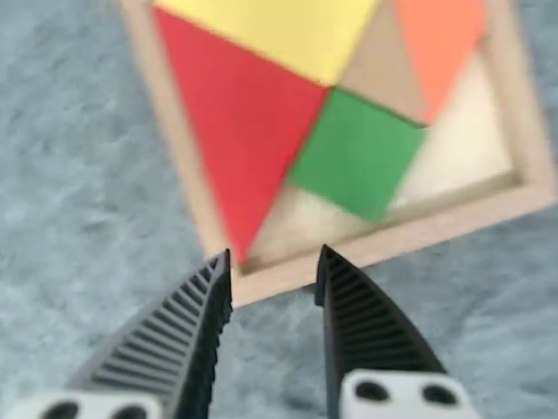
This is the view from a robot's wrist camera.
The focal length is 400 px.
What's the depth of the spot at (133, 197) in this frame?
6.3 inches

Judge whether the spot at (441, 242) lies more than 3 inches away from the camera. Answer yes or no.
yes

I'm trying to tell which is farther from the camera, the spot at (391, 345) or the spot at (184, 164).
the spot at (184, 164)

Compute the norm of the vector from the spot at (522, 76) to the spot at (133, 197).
5.9 inches

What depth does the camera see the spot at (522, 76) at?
5.6 inches

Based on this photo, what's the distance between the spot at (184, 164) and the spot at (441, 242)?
3.9 inches

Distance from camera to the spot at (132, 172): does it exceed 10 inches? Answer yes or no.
no

